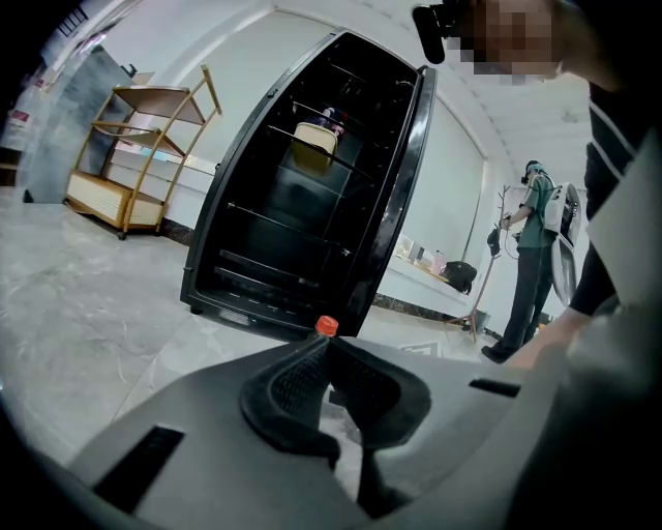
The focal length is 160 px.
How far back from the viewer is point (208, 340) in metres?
0.259

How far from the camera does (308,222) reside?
63.1 cm

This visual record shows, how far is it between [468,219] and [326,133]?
7.774ft

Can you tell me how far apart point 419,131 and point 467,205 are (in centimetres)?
211.6

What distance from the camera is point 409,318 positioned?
1109 mm

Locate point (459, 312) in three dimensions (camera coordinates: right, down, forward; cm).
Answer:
(164.2, 63.0, 159.0)

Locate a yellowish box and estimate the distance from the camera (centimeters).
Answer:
(317, 141), 31.9 centimeters

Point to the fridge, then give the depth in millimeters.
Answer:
[300, 208], 609 millimeters

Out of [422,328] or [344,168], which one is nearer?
[344,168]

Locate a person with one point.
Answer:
[533,259]

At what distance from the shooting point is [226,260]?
35.0 centimetres

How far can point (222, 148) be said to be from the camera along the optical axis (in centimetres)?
79.1

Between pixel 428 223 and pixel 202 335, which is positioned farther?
pixel 428 223

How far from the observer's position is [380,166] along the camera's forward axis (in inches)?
15.87

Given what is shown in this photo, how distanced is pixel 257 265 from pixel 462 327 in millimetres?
2372

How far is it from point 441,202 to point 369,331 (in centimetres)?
162.6

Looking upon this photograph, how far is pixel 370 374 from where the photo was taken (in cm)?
6.3

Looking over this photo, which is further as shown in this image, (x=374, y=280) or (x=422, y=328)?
(x=422, y=328)

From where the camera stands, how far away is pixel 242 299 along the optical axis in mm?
355

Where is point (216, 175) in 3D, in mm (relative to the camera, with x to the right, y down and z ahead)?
(-235, -181, 259)
